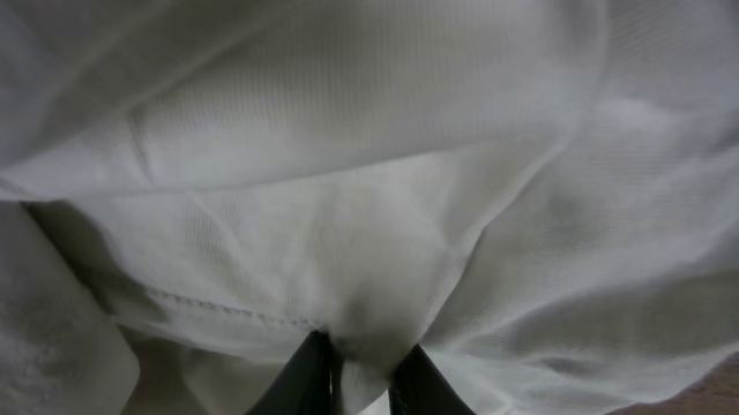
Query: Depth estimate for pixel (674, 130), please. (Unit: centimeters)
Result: 6.0 cm
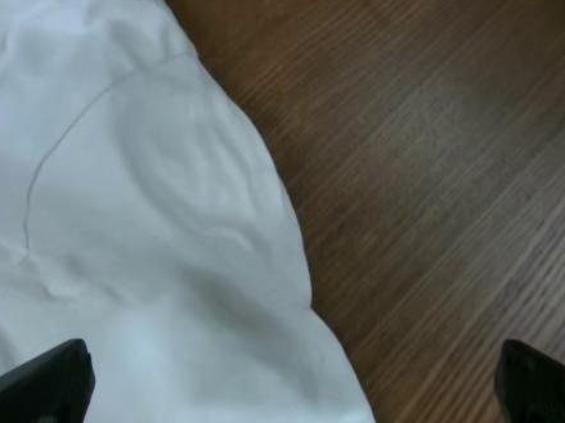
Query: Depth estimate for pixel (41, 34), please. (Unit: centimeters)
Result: 19.0 cm
